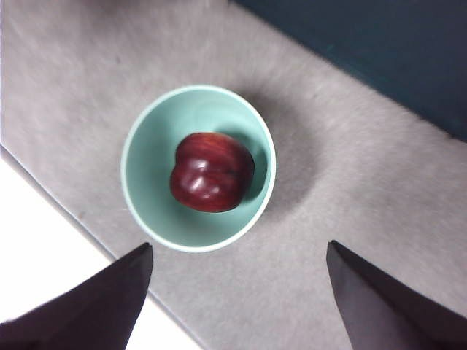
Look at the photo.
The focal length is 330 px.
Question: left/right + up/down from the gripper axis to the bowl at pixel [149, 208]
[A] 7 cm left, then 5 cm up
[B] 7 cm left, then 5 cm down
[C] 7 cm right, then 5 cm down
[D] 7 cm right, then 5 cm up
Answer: B

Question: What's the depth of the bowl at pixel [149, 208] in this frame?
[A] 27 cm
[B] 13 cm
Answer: A

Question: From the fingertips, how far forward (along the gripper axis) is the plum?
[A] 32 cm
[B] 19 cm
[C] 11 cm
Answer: C

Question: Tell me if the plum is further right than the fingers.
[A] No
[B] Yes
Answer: A

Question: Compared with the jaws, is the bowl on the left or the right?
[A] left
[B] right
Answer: A

